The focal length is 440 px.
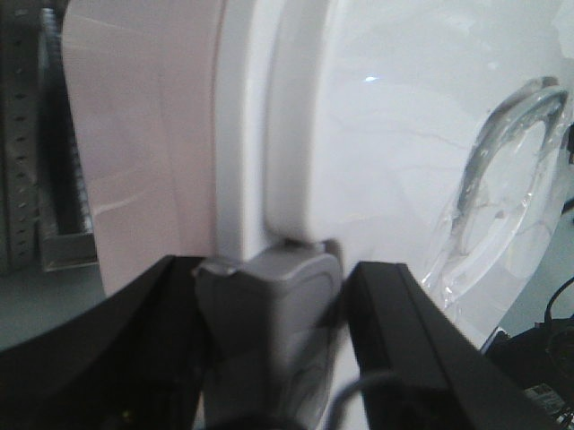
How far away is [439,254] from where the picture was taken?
20.9 centimetres

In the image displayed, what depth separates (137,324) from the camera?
0.085m

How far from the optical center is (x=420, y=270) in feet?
0.642

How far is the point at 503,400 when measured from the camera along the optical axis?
0.214ft

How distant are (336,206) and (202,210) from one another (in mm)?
34

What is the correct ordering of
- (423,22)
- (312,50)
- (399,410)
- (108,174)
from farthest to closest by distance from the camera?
(108,174) > (423,22) > (312,50) > (399,410)

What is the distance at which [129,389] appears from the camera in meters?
0.076

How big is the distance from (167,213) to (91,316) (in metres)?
0.046

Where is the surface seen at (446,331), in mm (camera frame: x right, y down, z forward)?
(32, 26, 85)

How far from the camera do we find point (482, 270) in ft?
0.977

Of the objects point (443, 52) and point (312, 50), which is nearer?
point (312, 50)

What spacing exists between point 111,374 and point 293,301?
0.039m

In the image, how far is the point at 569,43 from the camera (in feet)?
0.727

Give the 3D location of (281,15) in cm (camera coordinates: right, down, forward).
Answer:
(0.1, -3.8, 9.4)

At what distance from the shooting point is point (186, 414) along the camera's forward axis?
86mm

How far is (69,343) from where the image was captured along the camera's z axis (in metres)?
0.073

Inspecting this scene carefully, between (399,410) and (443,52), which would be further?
(443,52)

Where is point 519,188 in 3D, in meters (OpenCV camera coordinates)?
(0.151, -0.004, 0.275)

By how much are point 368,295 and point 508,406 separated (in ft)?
0.125

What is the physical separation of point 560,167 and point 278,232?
311mm

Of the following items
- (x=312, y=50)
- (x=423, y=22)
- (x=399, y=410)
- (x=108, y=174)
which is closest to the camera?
(x=399, y=410)

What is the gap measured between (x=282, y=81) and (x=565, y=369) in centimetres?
47.7

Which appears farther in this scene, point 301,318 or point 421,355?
point 301,318
